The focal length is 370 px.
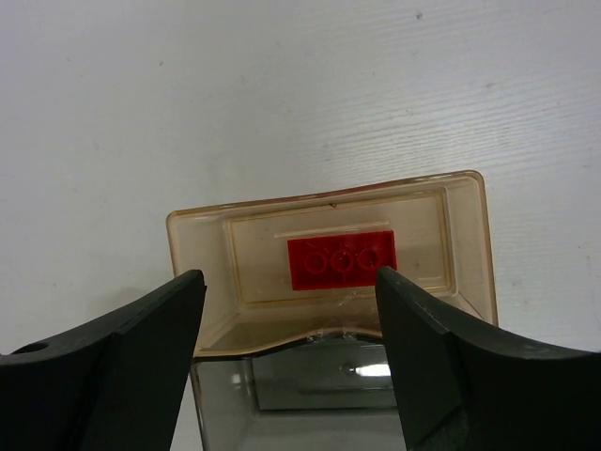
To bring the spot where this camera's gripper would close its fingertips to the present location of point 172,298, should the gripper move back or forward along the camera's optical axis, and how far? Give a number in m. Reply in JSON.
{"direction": "back", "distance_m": 0.035}

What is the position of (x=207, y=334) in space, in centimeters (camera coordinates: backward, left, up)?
(-22.7, 5.8, -6.5)

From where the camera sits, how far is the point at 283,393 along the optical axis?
0.864 feet

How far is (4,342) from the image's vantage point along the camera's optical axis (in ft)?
1.000

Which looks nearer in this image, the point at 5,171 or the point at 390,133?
the point at 390,133

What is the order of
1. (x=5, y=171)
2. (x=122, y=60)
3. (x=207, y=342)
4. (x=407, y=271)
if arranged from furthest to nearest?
(x=5, y=171) > (x=122, y=60) > (x=407, y=271) > (x=207, y=342)

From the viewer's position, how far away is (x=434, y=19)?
0.224m

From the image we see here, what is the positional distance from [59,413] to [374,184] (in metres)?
0.207

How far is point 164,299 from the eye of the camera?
10.8 centimetres

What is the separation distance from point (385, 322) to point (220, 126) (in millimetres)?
182

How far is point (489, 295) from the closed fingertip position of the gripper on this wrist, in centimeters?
9.9

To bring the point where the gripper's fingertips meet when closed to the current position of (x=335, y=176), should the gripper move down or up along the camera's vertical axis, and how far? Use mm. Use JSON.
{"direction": "up", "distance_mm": 53}

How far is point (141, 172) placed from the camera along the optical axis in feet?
0.881

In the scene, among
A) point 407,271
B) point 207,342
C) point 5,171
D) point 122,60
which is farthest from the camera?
point 5,171

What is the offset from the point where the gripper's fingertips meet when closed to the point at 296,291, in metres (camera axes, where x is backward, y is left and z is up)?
(-0.105, -0.001, -0.024)

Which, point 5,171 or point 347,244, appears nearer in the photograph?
point 347,244

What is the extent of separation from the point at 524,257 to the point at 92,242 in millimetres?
302

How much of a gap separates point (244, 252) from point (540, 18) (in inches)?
9.10

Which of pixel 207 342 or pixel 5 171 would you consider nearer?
pixel 207 342

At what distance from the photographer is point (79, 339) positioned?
7.9cm

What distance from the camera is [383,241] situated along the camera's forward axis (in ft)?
0.718

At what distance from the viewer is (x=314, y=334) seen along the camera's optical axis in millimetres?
210

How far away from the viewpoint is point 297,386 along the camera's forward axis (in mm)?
261

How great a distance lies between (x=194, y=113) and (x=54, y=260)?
0.534ft

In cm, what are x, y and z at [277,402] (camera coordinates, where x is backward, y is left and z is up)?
(-26.5, 1.8, -12.5)

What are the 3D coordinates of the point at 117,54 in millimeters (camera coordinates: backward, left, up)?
(-263, 132, 125)

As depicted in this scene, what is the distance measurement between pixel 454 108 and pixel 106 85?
0.241 m
